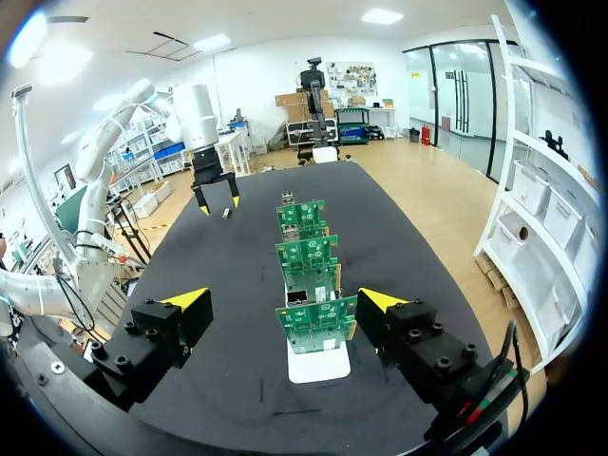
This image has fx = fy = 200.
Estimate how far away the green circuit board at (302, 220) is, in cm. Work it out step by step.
Physical span ≈ 5.8 cm
Edge pixels: (279, 224), (320, 218)
Apparent span = √((320 - 279)² + (224 - 218)²) = 41 px
Depth = focal length × physical span / apparent span = 200 × 5.8 / 41 = 28.3 cm
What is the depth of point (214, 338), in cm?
26.1
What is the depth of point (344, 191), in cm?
58.2
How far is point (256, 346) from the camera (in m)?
0.248
